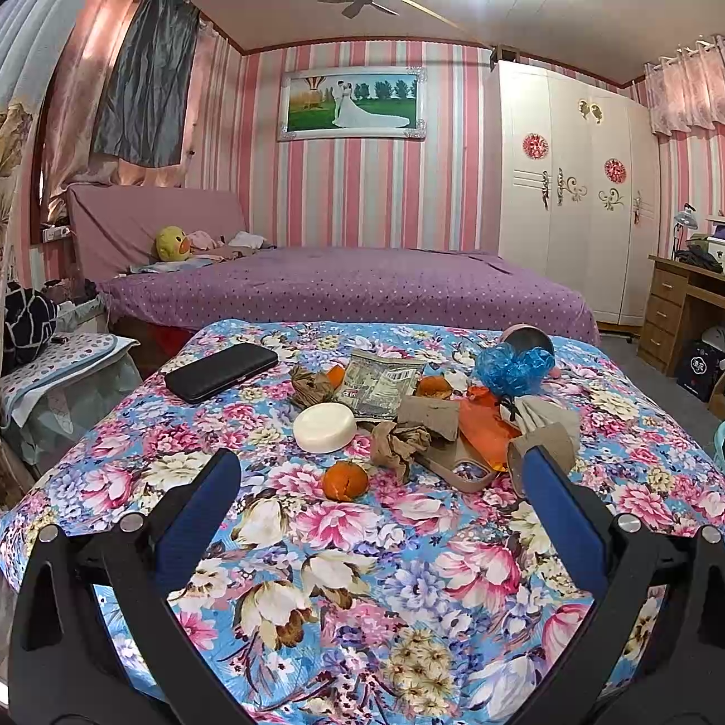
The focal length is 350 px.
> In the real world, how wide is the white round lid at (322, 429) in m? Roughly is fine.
0.06 m
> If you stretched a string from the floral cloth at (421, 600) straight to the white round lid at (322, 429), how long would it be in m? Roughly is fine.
0.18 m
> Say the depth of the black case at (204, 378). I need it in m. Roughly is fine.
0.39 m
